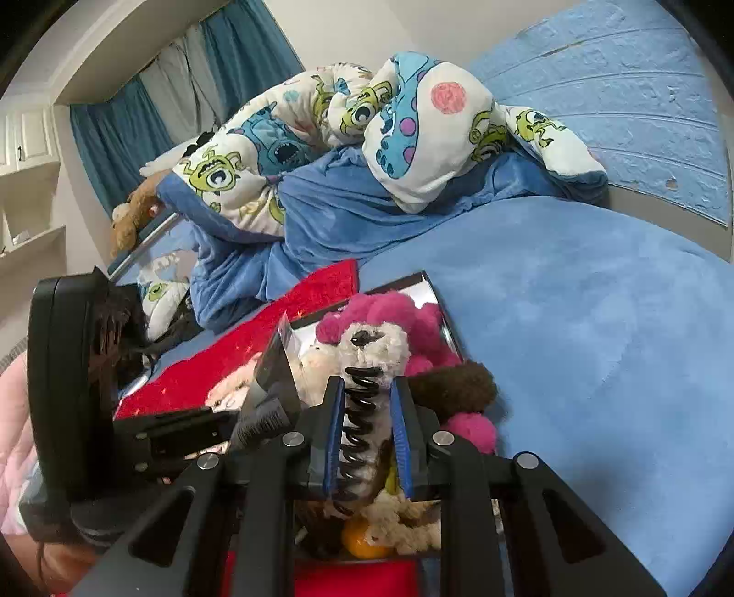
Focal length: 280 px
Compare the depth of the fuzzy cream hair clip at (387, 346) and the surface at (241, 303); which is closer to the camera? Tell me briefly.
The fuzzy cream hair clip at (387, 346) is closer to the camera.
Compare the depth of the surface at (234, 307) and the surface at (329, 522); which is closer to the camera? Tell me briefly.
The surface at (329, 522) is closer to the camera.
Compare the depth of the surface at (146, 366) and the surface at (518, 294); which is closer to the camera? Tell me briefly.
The surface at (518, 294) is closer to the camera.
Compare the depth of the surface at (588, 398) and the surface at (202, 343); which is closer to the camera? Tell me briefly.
The surface at (588, 398) is closer to the camera.
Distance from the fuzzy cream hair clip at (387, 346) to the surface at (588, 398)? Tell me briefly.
Looks like 6.6 in.
